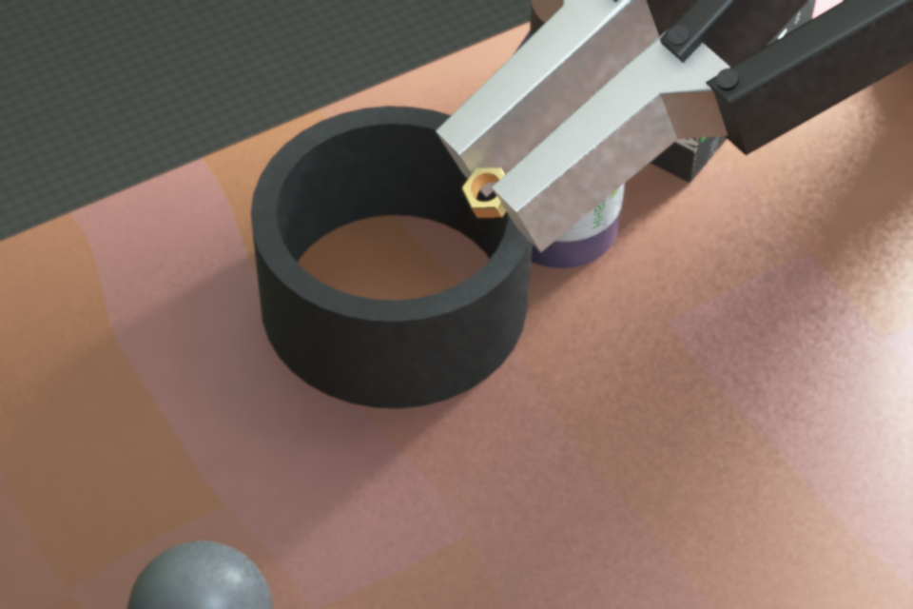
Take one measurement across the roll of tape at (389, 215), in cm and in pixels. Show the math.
True span ≈ 10.3 cm
Endpoints: (378, 107), (410, 406)
Span in pixels = √((410 - 378)² + (406 - 107)²) = 301 px
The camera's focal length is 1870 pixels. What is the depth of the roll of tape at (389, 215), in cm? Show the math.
Depth = focal length × true span / span in pixels = 1870 × 10.3 / 301 = 64.0 cm
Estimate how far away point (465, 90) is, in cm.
71.2
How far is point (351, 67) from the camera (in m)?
1.721
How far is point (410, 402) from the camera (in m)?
0.619
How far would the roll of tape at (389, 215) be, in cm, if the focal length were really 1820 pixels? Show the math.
Depth = focal length × true span / span in pixels = 1820 × 10.3 / 301 = 62.3 cm
